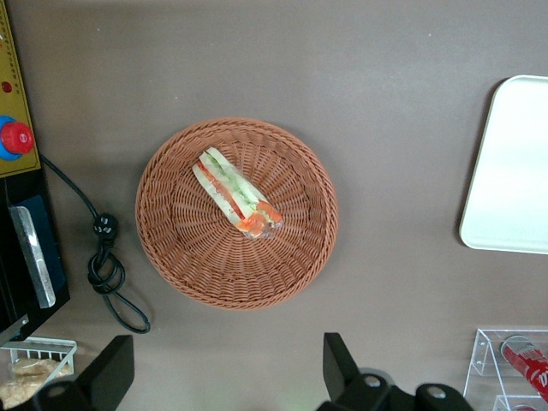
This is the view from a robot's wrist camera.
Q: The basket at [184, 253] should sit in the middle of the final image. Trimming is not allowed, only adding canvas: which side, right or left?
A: Left
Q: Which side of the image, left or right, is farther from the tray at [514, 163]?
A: Left
